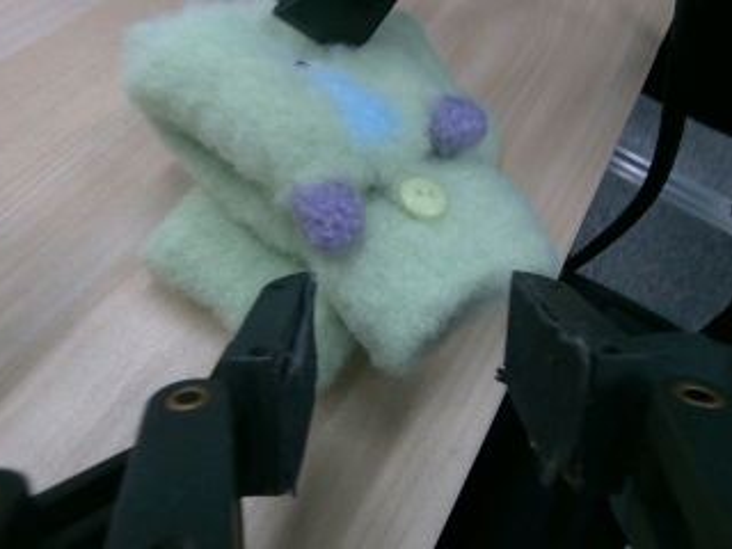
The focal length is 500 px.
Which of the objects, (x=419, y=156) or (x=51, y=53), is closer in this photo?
(x=419, y=156)

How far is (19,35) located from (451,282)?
172 millimetres

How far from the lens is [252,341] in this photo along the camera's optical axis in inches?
2.94

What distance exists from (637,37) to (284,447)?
0.252 m

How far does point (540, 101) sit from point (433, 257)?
0.122m

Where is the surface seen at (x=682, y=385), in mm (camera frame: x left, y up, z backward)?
(-43, -15, -67)

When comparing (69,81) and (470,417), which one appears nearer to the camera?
(470,417)

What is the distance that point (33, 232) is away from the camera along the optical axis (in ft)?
0.452

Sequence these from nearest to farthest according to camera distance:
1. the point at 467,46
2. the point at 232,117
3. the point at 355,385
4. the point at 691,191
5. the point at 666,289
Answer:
the point at 232,117 < the point at 355,385 < the point at 467,46 < the point at 666,289 < the point at 691,191

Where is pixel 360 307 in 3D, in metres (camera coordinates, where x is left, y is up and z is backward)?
(0.001, -0.007, -0.107)

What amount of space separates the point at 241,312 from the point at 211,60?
59mm

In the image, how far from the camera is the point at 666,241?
1042 mm

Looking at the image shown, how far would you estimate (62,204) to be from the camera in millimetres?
143

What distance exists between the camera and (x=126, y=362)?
0.126 metres

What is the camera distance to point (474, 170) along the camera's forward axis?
0.404 ft

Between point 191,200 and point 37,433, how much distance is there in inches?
2.61

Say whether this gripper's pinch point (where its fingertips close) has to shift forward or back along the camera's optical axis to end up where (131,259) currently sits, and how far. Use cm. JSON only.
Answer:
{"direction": "forward", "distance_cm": 2.5}

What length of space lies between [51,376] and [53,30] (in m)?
0.126

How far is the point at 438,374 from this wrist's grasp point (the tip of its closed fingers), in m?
0.033

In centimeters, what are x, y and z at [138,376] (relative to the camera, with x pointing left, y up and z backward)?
(5.7, -2.5, -12.4)

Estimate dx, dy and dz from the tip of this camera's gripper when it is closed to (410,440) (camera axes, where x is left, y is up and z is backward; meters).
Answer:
(0.000, -0.035, -0.014)

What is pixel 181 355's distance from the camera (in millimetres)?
129

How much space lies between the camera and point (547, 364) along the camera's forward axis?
81 mm

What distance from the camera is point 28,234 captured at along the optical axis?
13.7 centimetres

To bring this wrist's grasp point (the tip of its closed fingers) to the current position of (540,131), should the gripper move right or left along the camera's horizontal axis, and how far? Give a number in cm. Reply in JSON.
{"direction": "right", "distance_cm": 5.6}

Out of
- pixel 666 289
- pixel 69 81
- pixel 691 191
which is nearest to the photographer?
pixel 69 81

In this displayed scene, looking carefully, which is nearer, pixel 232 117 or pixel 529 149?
pixel 232 117
